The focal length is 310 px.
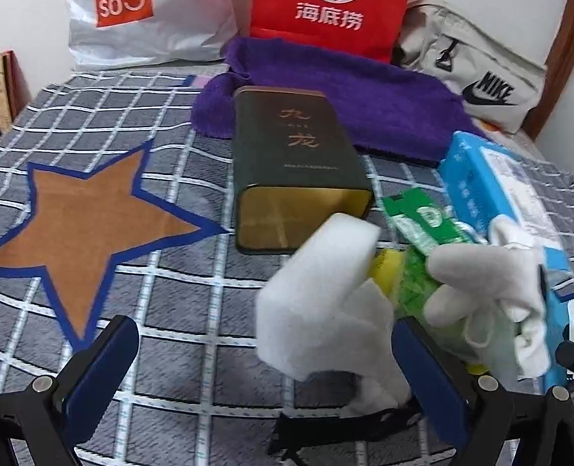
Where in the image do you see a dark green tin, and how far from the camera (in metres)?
(296, 165), 0.165 metres

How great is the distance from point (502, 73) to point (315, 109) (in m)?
0.45

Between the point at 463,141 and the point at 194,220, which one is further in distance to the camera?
the point at 463,141

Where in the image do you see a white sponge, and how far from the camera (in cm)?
(320, 284), 12.6 cm

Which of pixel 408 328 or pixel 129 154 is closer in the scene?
pixel 408 328

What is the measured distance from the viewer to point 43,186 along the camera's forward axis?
195 mm

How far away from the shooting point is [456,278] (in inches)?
4.39

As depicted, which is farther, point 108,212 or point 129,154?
point 129,154

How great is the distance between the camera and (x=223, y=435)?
0.13 m

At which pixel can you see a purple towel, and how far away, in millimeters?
(360, 101), 365 millimeters

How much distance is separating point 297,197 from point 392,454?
159mm

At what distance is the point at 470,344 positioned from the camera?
0.12 metres

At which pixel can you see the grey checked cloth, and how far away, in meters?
(172, 309), 0.163 meters

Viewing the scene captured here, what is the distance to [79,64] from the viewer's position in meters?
0.33

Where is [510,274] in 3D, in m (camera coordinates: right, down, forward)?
(0.095, 0.017, 0.102)

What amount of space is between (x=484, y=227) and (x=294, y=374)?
19.6 cm

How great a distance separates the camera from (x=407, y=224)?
164mm

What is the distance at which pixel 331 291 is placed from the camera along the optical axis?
125 mm

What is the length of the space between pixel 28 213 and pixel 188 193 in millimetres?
138

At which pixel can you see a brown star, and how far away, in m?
(83,230), 0.181 m

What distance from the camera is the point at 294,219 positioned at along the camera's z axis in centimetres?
17.9

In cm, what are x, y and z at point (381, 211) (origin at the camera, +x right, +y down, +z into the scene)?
(7.9, -1.7, 24.6)

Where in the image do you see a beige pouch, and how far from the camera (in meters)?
[474, 71], 0.390 meters
